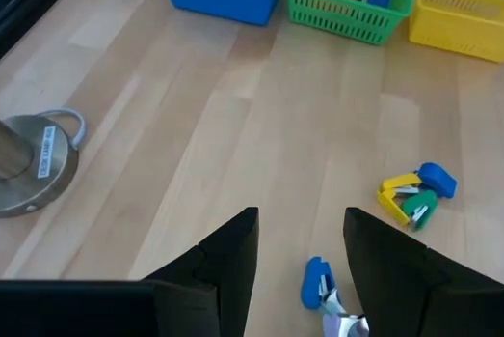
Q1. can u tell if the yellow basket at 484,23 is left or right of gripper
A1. It's right for the yellow basket at 484,23.

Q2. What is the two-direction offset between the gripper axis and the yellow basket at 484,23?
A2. Shift 234 millimeters to the right and 89 millimeters up.

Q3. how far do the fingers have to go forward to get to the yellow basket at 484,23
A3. The yellow basket at 484,23: 294 millimeters.

